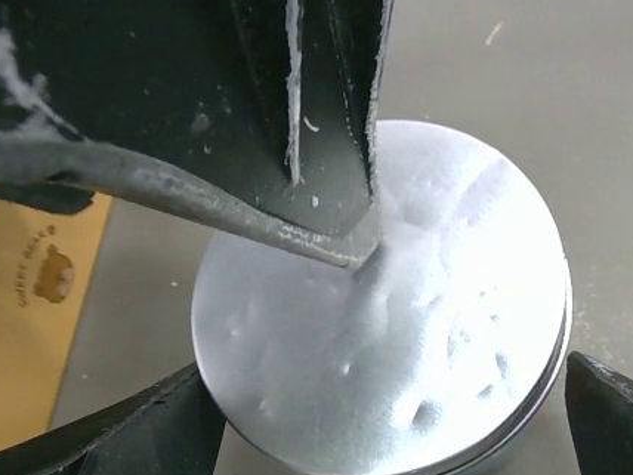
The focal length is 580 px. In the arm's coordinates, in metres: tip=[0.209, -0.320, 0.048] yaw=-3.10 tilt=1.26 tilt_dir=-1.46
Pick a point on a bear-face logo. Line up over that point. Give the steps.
Bear-face logo: at (55, 274)
Going straight down, the gripper lands at: (394, 371)
Gap right in the image ≈ -0.127 m
Gap up in the image ≈ 0.046 m
Image right, in the arm's axes = (cos(yaw), sin(yaw)) = (cos(-3.10), sin(-3.10)) = (-0.999, -0.042)
Image up, in the arm's axes = (-sin(yaw), cos(yaw)) = (0.042, -0.999)
Move = gap right × image right + gap up × image up = -0.127 × (-0.999, -0.042) + 0.046 × (0.042, -0.999) = (0.129, -0.041) m
Target = tip + move = (0.209, -0.320) + (0.129, -0.041) = (0.338, -0.361) m
Distance to move = √(0.129² + (-0.041)²) = 0.135 m
Already lined up (within 0.02 m)? 0.135 ≥ 0.02, so no
